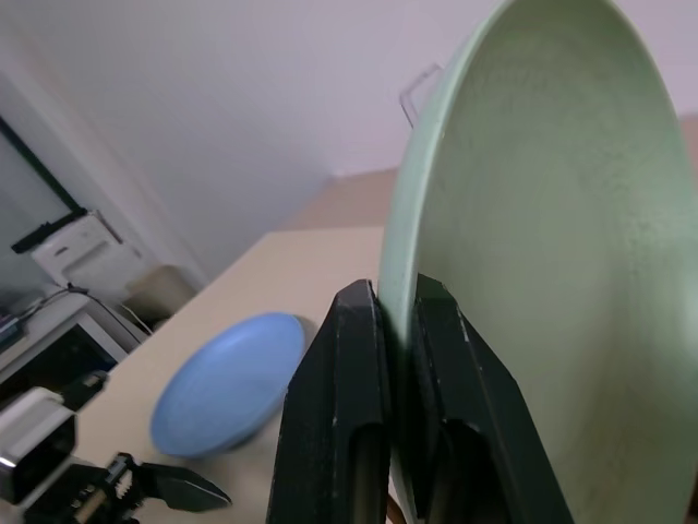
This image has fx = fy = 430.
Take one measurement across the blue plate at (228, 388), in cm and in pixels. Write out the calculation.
Real size ~ 18.3 cm
Edge pixels: (165, 452), (297, 320)
Apparent size = sqrt((297 - 165)**2 + (452 - 320)**2) = 187 px
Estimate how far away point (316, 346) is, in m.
0.07
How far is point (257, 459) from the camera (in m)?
0.37
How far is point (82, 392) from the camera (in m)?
0.29
